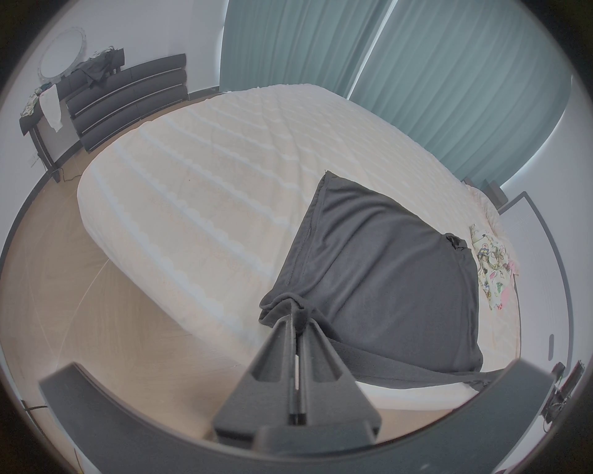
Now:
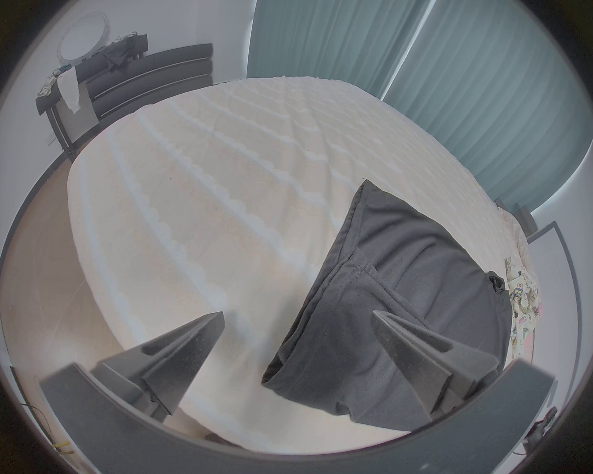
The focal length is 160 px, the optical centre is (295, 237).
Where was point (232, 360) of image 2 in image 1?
[251, 283]
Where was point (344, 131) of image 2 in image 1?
[311, 134]
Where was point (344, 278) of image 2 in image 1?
[314, 231]
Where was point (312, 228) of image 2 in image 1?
[291, 204]
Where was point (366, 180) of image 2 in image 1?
[327, 171]
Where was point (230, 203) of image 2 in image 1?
[236, 193]
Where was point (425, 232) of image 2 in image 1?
[375, 203]
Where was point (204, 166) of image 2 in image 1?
[212, 170]
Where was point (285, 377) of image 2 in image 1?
[285, 289]
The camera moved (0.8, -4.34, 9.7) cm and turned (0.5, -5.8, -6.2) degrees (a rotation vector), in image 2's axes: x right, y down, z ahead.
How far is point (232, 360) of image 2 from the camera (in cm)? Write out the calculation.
Match in image 1: (251, 283)
Lens distortion: too large to triangulate
Depth ≈ 10.4 cm
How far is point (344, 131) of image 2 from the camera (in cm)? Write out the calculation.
Match in image 1: (311, 134)
Lens distortion: too large to triangulate
Depth ≈ 33.0 cm
